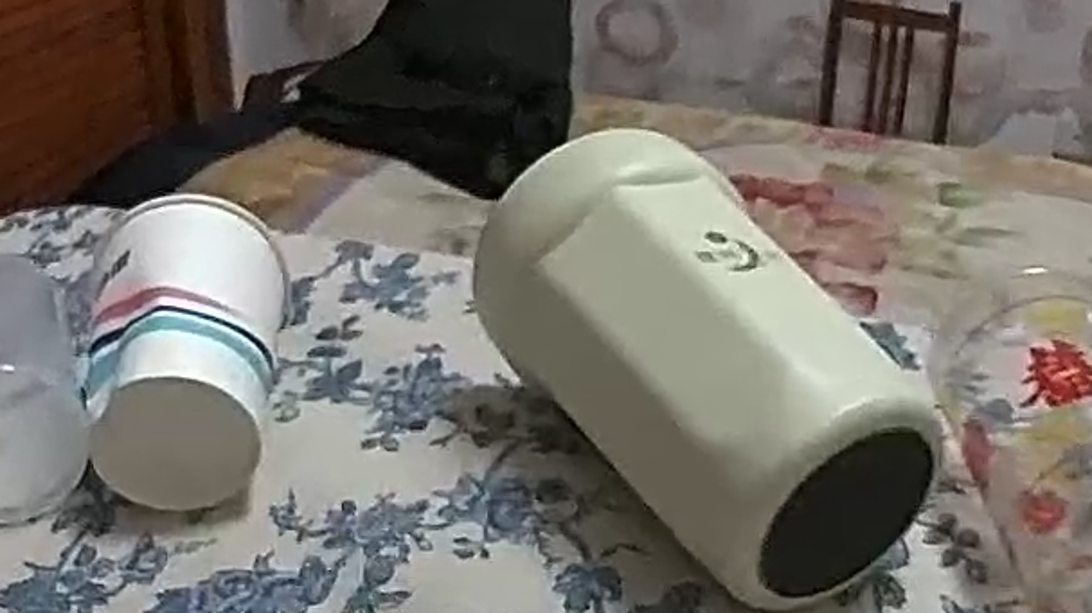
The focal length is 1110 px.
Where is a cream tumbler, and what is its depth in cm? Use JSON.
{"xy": [707, 362], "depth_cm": 27.2}
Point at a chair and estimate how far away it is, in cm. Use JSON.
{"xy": [891, 62], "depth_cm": 199.3}
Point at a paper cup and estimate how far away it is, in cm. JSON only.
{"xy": [189, 349], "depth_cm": 30.1}
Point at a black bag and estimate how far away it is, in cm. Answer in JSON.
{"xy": [459, 71], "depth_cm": 127.7}
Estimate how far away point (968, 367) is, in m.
0.309
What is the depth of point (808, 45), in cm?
203.8
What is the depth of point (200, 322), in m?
0.310
